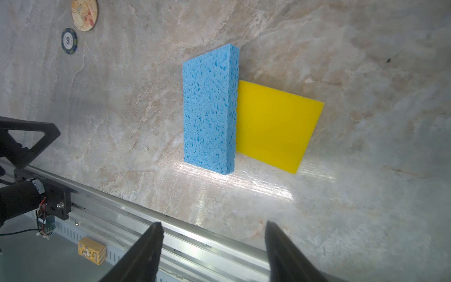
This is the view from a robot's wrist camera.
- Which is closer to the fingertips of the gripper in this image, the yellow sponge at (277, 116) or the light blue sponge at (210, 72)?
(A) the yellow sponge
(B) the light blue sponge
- (A)
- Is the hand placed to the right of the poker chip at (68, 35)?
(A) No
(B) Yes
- (B)
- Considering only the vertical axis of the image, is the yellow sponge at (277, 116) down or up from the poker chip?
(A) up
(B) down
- (B)
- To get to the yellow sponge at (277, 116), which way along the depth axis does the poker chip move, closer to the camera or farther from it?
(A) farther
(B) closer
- (B)
